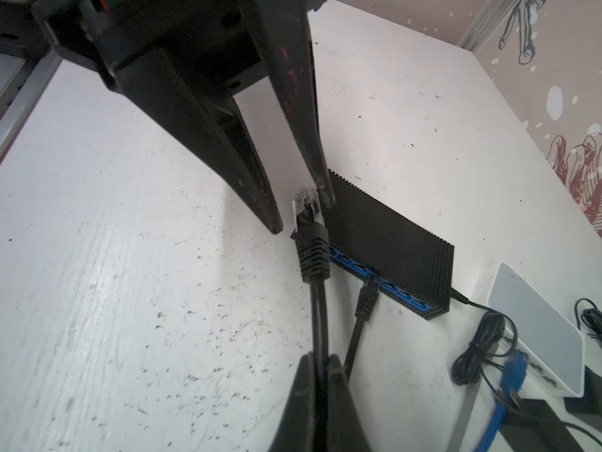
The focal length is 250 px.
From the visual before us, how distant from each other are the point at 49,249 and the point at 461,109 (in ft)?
1.842

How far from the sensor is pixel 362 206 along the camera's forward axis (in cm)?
22.7

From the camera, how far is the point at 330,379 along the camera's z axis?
78 millimetres

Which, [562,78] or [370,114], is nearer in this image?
[370,114]

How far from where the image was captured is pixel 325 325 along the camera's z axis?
0.094 m

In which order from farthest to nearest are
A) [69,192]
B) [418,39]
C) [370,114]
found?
[418,39] > [370,114] > [69,192]

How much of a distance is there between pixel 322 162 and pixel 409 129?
1.016 ft

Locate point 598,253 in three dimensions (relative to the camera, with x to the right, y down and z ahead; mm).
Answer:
(441, 39, 342)

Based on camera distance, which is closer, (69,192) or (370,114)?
(69,192)

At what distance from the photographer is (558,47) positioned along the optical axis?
46.2 centimetres

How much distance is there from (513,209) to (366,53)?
333 millimetres

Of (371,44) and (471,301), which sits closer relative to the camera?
(471,301)

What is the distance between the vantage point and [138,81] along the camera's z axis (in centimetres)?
9.1

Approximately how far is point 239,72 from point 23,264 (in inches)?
6.74

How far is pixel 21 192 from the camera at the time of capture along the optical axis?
18.7 centimetres

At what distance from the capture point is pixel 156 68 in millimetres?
90

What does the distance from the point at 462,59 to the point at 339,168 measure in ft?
1.749

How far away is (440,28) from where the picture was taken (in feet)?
2.004

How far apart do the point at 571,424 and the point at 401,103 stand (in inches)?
15.37

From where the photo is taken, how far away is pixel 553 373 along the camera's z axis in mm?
201

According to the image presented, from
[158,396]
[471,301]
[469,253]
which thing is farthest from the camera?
[469,253]

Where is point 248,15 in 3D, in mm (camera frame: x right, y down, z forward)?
(-17, -66, 86)

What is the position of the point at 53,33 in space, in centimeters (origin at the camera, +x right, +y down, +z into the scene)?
(-8.2, -6.0, 9.1)
